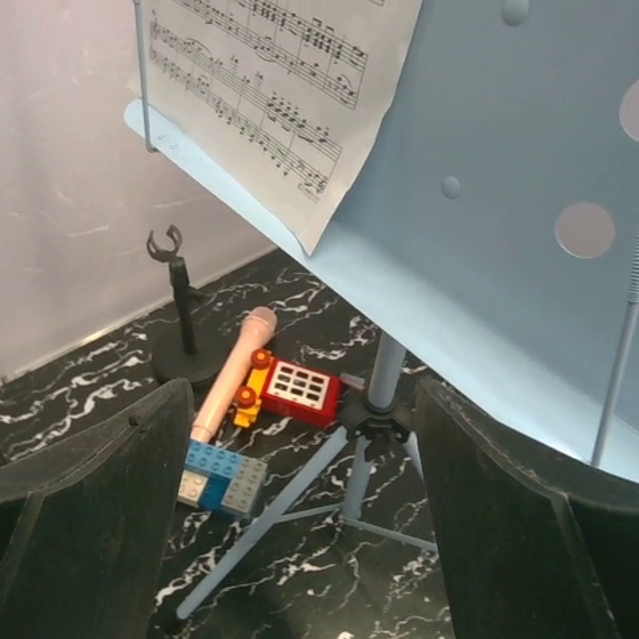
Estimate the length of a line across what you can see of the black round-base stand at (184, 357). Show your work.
True span ≈ 10.8 cm
Edges: (152, 350), (222, 366)
Span in pixels = √((222 − 152)² + (366 − 350)²) = 72 px
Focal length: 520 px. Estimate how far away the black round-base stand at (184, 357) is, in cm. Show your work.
Distance from the camera = focal length × true span / span in pixels = 520 × 10.8 / 72 = 78.0 cm
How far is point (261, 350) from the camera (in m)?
0.712
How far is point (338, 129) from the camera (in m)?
0.234
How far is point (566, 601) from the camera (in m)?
0.065
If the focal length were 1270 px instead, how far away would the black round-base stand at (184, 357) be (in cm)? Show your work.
Distance from the camera = focal length × true span / span in pixels = 1270 × 10.8 / 72 = 190.5 cm
